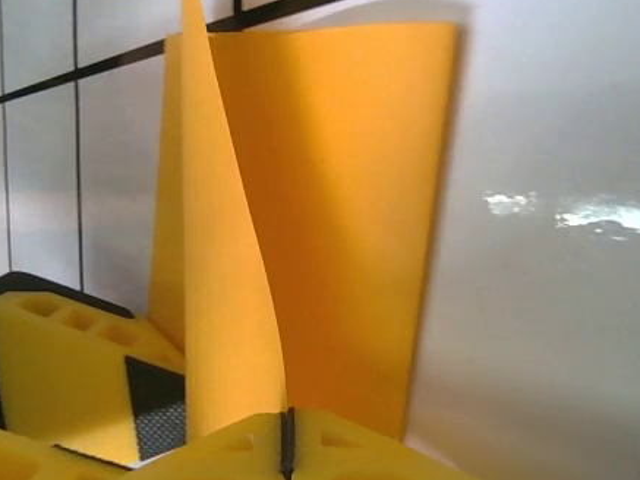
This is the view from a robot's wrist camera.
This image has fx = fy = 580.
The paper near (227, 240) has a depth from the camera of 115 mm.
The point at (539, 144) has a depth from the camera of 79 mm.
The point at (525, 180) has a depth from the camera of 81 mm.
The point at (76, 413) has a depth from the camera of 143 mm.
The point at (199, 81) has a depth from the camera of 119 mm.
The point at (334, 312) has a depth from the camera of 109 mm.
